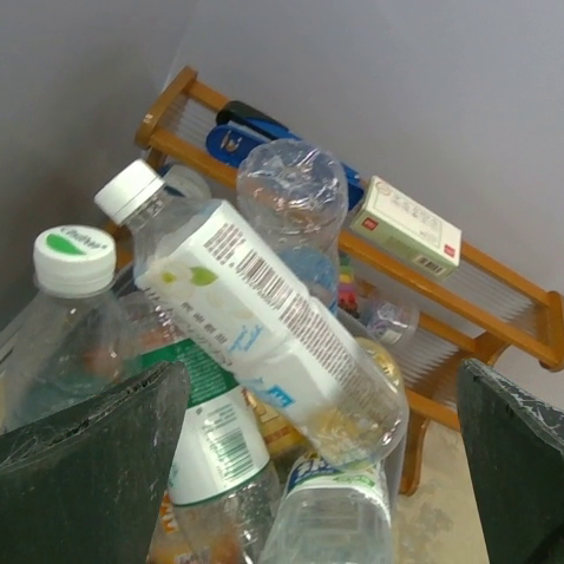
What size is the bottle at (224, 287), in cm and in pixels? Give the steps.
Physical span ≈ 20.5 cm
Edge pixels: (117, 176), (386, 454)
Span in the image = √((386 - 117)² + (454 - 176)²) = 387 px
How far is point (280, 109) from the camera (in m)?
0.58
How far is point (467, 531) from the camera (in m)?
0.74
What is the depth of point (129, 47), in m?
0.48
